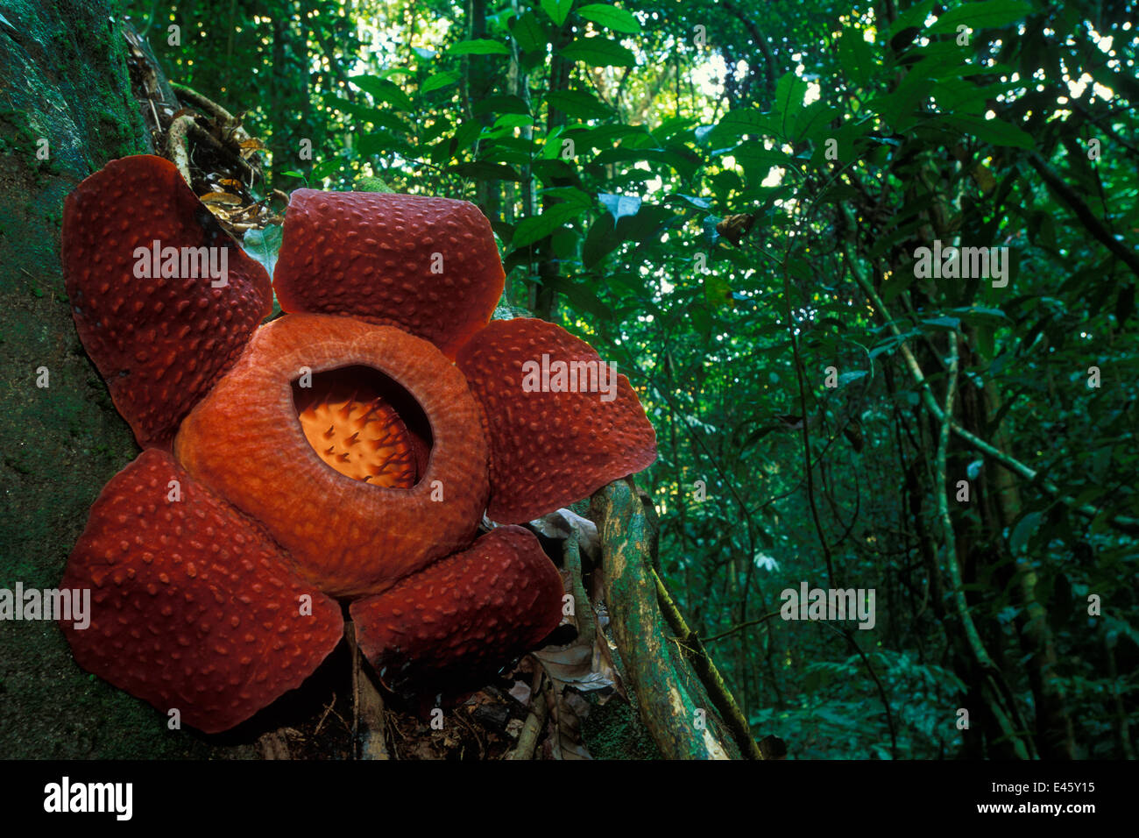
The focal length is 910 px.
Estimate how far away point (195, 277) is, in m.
0.848
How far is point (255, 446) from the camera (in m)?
0.811
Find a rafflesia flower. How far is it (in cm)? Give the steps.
Position in the image: (321, 443)
Edges: (80, 334), (558, 576)
Size in the image = sqrt((558 - 80)^2 + (576 - 334)^2) = 536 px
Physical size ≈ 50.0 cm
Distance = focal length * physical size / size in the image = 910 * 50.0 / 536 = 84.9 cm
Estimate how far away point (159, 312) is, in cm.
82.7
